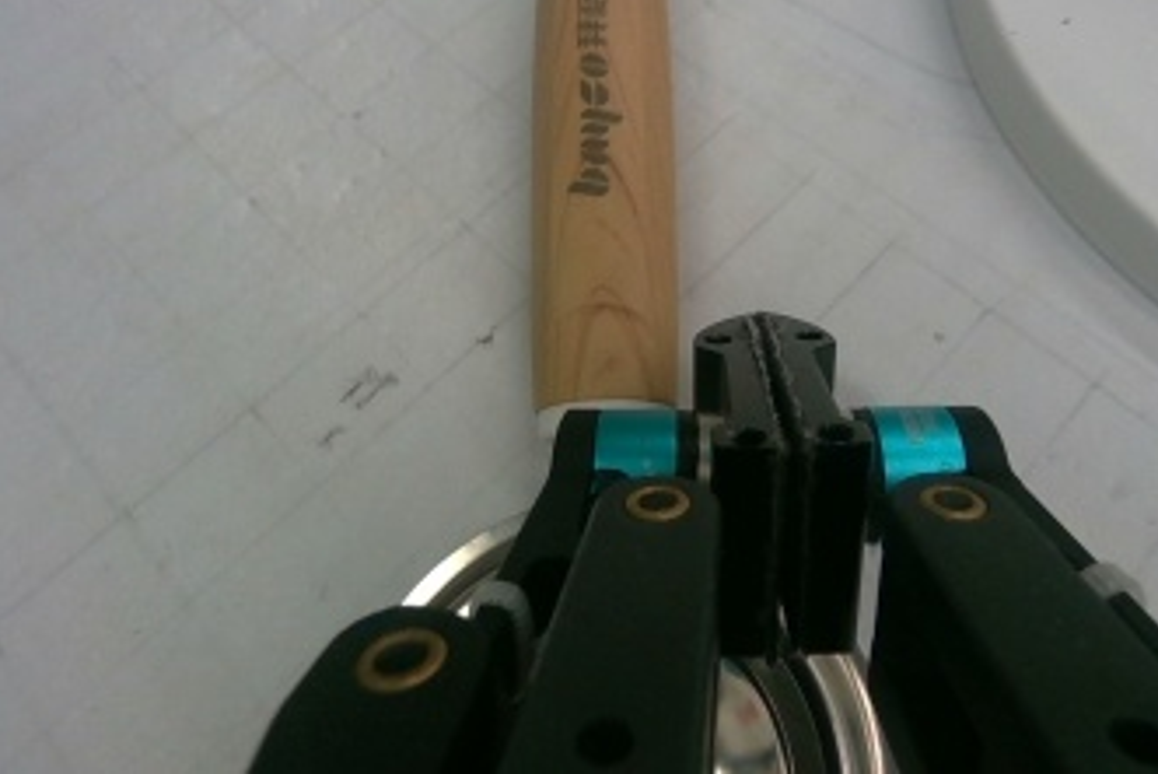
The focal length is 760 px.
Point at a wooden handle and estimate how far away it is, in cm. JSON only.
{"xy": [603, 92], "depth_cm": 11.8}
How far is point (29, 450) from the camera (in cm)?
12.3
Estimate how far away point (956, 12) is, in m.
0.15
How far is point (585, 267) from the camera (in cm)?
11.0
